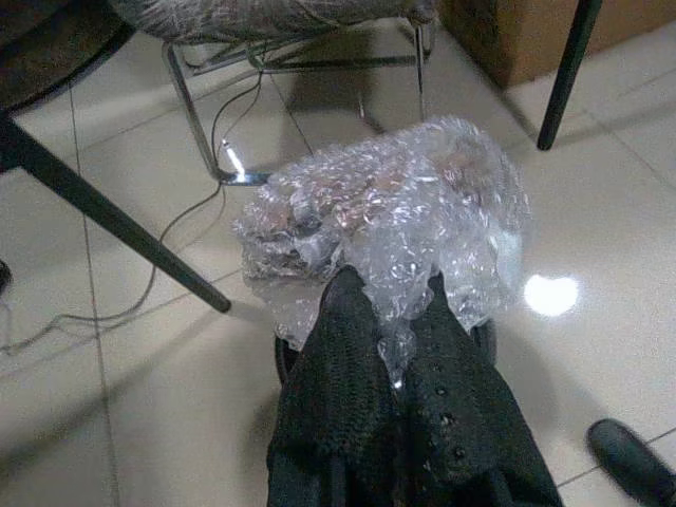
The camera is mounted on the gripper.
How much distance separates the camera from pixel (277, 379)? 73.0 cm.
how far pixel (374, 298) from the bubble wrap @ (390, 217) 2.8 cm.
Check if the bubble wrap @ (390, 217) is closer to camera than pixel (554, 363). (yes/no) Yes.
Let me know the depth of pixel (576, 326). 68.0 cm.
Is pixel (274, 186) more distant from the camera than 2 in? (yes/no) Yes.
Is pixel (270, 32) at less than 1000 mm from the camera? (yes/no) Yes.
